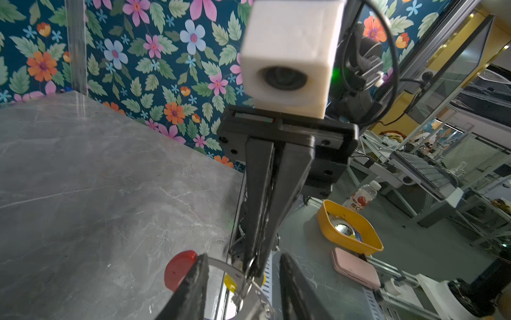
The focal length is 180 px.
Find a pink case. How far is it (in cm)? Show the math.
Location: (350, 266)
Edges: (331, 256), (379, 280)
Apparent span = sqrt((379 - 331)^2 + (280 - 256)^2) = 54 px
Actual span ≈ 17.6 cm
Distance = focal length * actual span / apparent span = 180 * 17.6 / 54 = 58.7 cm
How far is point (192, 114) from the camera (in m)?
0.722
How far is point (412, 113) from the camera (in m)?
0.484
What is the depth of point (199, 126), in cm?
74.4
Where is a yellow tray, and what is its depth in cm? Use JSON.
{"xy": [371, 246], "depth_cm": 68.8}
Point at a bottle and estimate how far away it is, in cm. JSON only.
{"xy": [366, 194], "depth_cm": 78.5}
